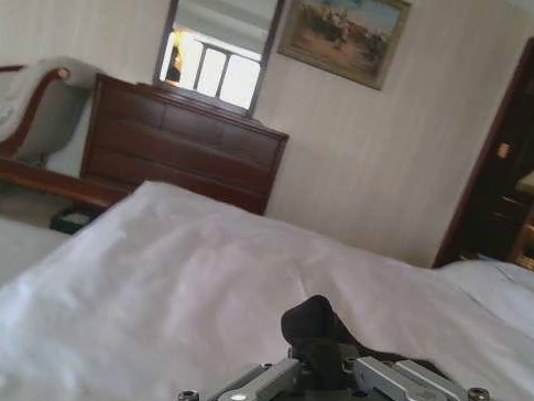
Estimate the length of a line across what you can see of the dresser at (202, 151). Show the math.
Real size ≈ 112.7 cm
Opposite edges: (90, 126), (276, 168)
Size in pixels = √((276 − 90)² + (168 − 126)²) = 191 px
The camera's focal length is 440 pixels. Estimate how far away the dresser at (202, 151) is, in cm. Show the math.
Distance from the camera = focal length × real size / size in pixels = 440 × 112.7 / 191 = 259.6 cm
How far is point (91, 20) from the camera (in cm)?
277.0
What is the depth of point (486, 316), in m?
1.07
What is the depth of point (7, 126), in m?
2.24
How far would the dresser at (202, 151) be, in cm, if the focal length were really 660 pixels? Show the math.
Distance from the camera = focal length × real size / size in pixels = 660 × 112.7 / 191 = 389.4 cm
